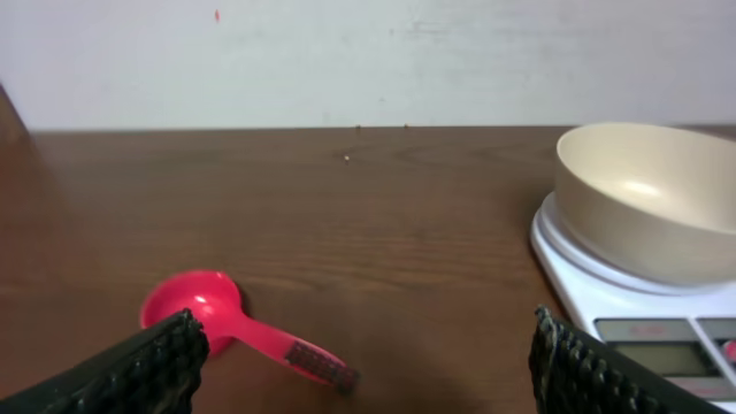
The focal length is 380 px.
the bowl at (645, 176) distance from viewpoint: 348 mm
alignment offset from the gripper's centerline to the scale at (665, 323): right: 205 mm / down: 114 mm
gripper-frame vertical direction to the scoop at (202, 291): down
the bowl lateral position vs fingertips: right: 258 mm
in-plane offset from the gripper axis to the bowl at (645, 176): right: 258 mm / down: 55 mm
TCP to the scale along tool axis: 125 mm
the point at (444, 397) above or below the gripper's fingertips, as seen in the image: below
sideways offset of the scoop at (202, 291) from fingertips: left: 129 mm
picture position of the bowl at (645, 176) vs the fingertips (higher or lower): higher
